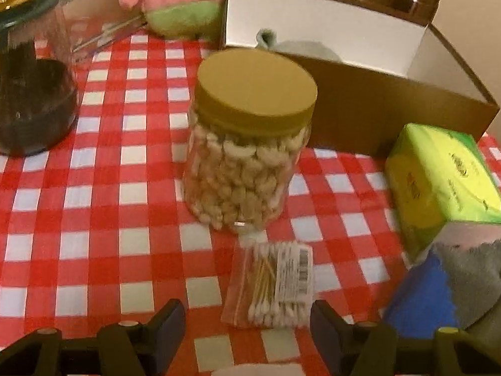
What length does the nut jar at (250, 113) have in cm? 16.0
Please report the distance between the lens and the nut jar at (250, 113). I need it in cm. 24.2
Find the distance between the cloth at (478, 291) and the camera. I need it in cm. 26.2
